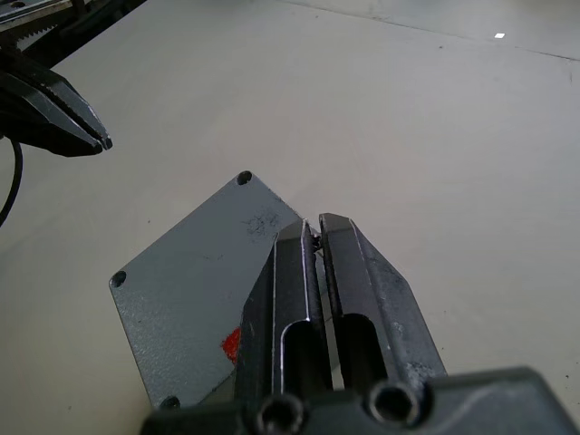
**Could you figure out which of the point at 496,63 and the point at 429,185 is farther away?**
point at 496,63

**So how far away from us is the point at 560,94 in this picture? [centimetres] Leave out the unit.**
19.0

**I want the one farther from the camera, the point at 401,16 or the point at 379,193.**
point at 401,16

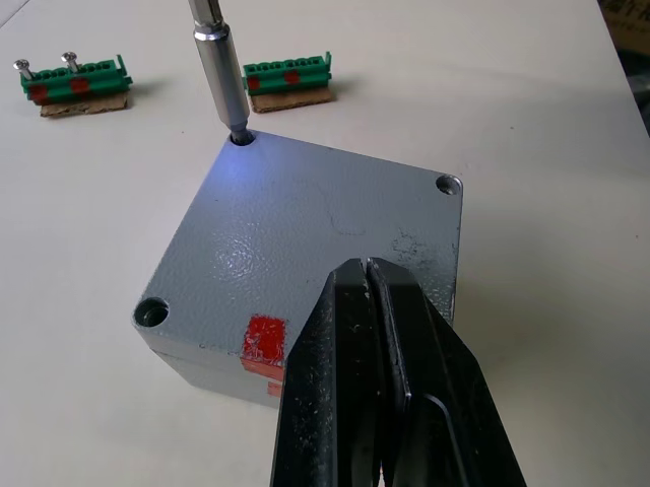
**Could you figure out which of the point at 188,337 and the point at 242,441 is farther away?**
point at 242,441

**So how far away from us is the point at 304,253 in this picture? [centimetres] Leave out the unit.**
11.1

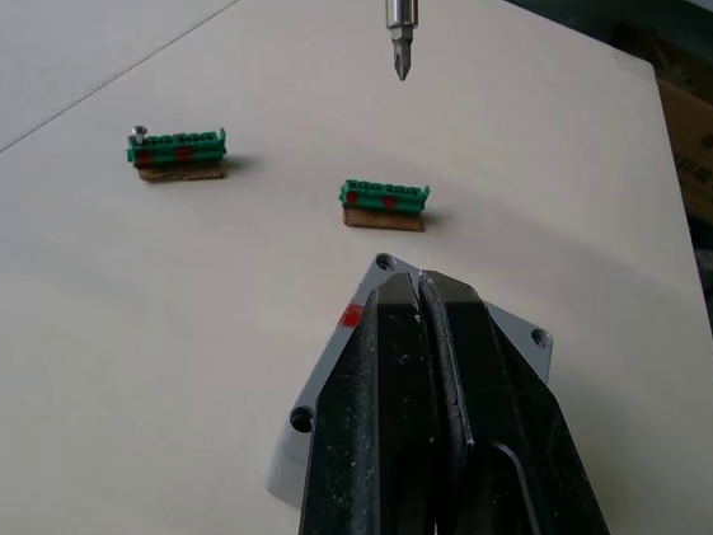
**Could you figure out which of the point at 252,484 and the point at 310,165 is farther away?**
point at 310,165

**So how far away from us is the point at 240,440 in this picture? [centimetres] Leave out the unit.**
18.7

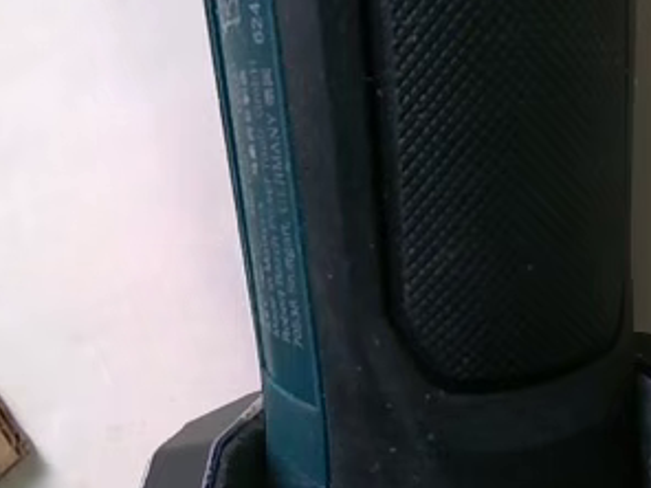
**Could you figure out which of the point at 141,187 and the point at 555,471 is farther away?**
point at 141,187

**So how far away from us is the point at 531,141 in this picture? [centimetres] Leave out the unit.**
6.4

